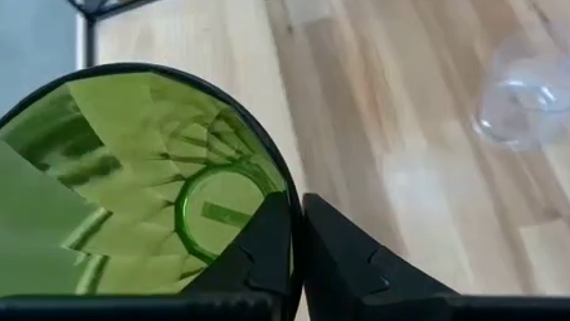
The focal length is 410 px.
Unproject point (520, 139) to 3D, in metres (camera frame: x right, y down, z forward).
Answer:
(0.202, -0.019, 0.360)

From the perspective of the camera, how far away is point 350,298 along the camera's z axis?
6.3 centimetres

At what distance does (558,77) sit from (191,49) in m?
0.343

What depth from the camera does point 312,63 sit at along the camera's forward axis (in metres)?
0.428

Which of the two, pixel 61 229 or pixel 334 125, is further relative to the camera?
pixel 334 125

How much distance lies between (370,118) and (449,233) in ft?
0.406

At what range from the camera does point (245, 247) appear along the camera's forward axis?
7.4 cm

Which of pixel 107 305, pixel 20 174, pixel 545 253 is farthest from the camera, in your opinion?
pixel 545 253

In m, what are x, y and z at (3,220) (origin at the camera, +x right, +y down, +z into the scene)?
(-0.084, 0.018, 0.117)

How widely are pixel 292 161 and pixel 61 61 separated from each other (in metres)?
1.658

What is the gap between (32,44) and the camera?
1.714 meters

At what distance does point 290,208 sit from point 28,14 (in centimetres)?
217.8

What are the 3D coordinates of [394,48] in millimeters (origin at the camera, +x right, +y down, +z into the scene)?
(110, -113, 413)

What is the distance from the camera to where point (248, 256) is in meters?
0.071

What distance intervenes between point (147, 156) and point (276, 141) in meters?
0.229

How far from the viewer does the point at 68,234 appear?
126 millimetres

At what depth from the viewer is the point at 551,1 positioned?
0.391 metres

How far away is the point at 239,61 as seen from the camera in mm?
393

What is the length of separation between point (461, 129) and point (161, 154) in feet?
1.026

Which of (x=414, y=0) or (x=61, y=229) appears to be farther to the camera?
(x=414, y=0)

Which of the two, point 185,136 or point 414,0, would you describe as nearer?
point 185,136

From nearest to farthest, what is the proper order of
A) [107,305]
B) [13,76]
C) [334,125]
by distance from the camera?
[107,305]
[334,125]
[13,76]

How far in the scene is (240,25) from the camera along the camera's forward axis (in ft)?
1.333
